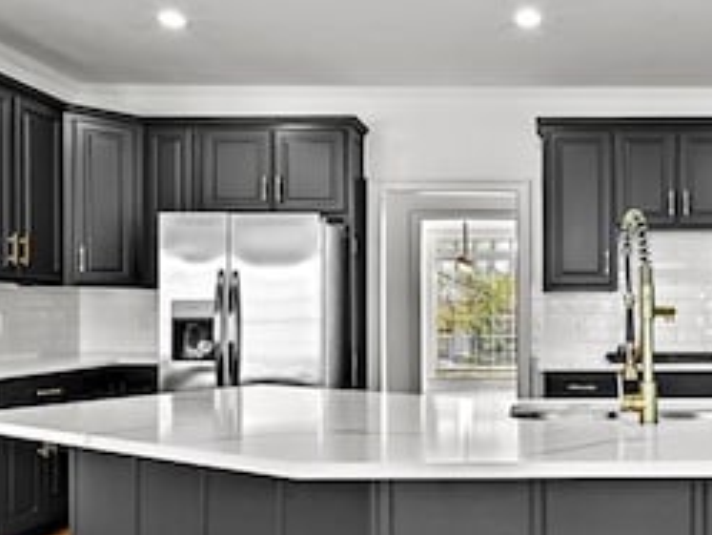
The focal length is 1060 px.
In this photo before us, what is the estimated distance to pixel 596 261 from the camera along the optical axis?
6085mm

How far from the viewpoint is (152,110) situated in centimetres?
693

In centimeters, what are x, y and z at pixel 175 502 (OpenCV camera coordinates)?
(-49, 65, 306)

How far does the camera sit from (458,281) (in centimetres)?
665

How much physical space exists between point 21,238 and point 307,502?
3683mm

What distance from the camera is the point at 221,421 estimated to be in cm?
309

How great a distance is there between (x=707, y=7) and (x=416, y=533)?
327 cm

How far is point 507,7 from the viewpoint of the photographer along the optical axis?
4885 mm

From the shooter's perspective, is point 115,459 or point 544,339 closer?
point 115,459

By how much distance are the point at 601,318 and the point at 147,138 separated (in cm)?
291

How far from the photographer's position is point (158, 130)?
6.54 meters

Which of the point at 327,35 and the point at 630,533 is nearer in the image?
the point at 630,533

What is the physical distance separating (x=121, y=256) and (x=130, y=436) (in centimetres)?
380

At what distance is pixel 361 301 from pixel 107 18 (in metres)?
2.20

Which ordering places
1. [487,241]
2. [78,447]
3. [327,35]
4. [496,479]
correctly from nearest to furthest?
[496,479] < [78,447] < [327,35] < [487,241]

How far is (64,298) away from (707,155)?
3.98 m

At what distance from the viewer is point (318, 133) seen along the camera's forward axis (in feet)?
21.0

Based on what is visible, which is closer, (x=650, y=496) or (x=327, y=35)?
(x=650, y=496)

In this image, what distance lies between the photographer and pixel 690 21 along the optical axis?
196 inches

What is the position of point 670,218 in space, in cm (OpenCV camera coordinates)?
(184, -29, 604)

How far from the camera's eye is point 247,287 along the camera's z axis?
601 centimetres

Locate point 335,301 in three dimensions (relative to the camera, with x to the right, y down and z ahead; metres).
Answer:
(-0.10, 0.20, 6.13)

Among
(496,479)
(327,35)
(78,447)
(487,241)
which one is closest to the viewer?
(496,479)
